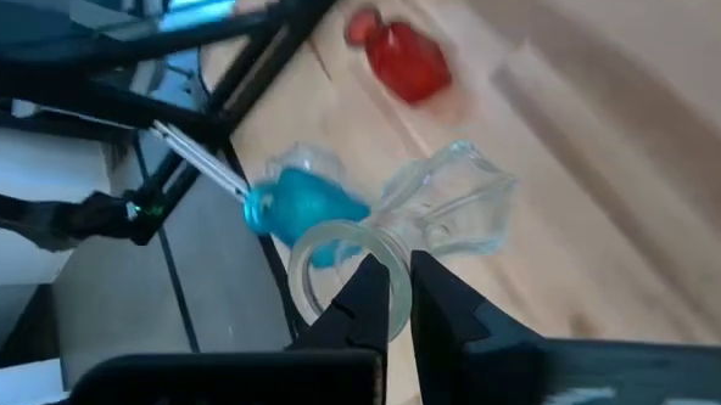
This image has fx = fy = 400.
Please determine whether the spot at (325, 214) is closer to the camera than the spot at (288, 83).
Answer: yes
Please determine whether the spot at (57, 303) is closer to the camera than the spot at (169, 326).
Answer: no
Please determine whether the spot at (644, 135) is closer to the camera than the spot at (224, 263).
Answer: yes
